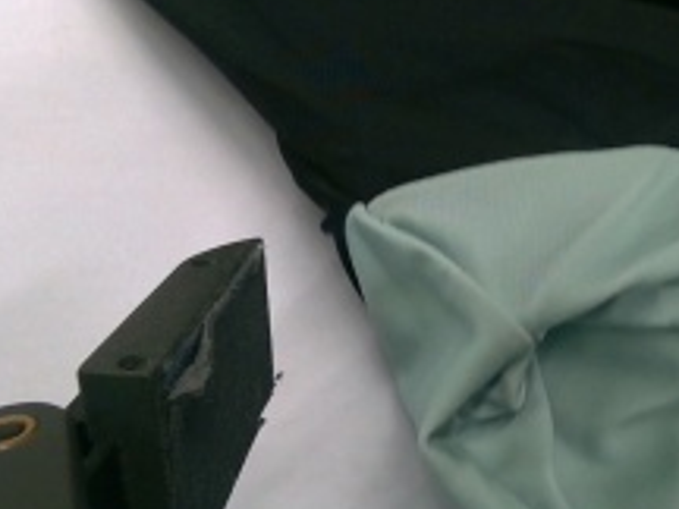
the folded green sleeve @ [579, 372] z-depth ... 13.6 centimeters
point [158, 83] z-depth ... 18.8 centimeters
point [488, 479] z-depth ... 12.0 centimeters
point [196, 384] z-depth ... 7.5 centimeters
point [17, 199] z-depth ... 16.9 centimeters
